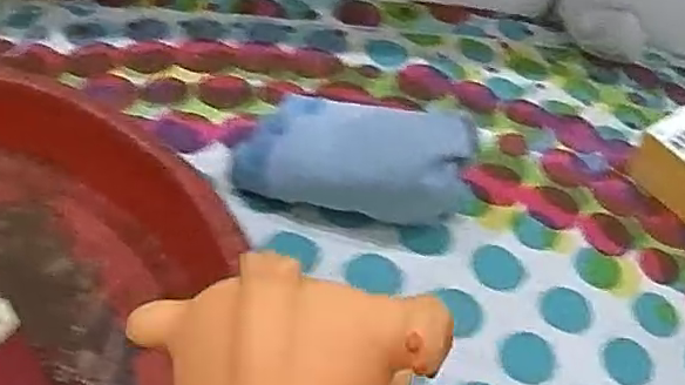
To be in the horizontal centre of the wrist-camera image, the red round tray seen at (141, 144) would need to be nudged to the right.
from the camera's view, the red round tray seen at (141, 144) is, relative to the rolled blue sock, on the left.
